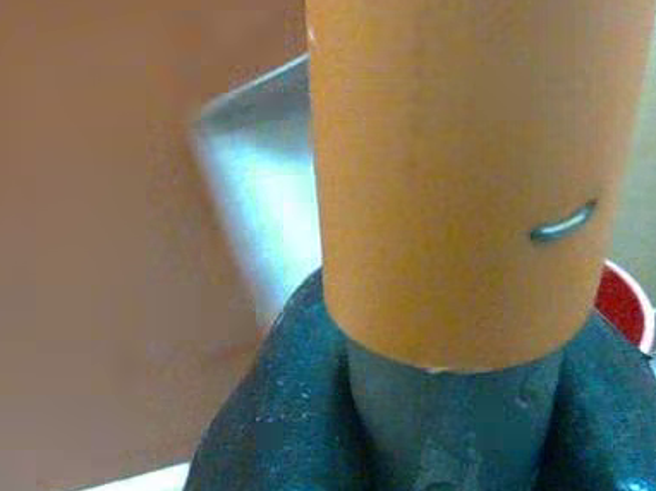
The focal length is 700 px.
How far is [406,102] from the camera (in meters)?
0.060

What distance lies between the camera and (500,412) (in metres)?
0.063

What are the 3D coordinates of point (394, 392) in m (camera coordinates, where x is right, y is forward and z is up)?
(0.006, 0.063, -0.013)

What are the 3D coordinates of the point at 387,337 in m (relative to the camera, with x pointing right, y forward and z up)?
(0.005, 0.061, -0.008)

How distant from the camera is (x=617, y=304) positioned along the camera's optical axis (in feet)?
2.580

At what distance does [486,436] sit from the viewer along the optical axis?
0.209 feet

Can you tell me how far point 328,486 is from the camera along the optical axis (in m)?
0.060

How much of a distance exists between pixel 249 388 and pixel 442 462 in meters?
0.020

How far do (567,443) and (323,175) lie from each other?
3.4 cm

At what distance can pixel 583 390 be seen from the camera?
0.065 metres

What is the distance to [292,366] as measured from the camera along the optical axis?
6.7cm

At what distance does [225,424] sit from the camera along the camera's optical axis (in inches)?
2.59

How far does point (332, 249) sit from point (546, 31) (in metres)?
0.026

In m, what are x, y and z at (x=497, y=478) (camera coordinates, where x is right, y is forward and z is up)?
(0.017, 0.067, -0.023)

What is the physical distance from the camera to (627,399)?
2.51 inches

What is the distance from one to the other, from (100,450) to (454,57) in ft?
3.093
